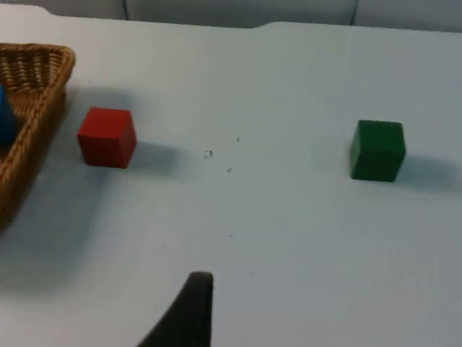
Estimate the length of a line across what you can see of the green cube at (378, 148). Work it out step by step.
Actual size ≈ 6.8 cm
Edge pixels: (376, 181), (380, 121)
Size in the image = sqrt((380 - 376)^2 + (181 - 121)^2) = 60 px
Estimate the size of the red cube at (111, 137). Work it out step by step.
Actual size ≈ 7.3 cm
Edge pixels: (77, 134), (136, 140)
Size in the image = sqrt((136 - 77)^2 + (140 - 134)^2) = 59 px
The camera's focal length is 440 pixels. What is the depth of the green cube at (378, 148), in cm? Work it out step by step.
Distance from the camera = focal length * actual size / size in the image = 440 * 6.8 / 60 = 49.9 cm
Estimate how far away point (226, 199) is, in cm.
49.8
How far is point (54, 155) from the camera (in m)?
0.547
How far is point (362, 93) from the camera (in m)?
0.620
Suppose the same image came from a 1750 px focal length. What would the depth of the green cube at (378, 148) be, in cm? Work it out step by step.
Distance from the camera = focal length * actual size / size in the image = 1750 * 6.8 / 60 = 198.3 cm
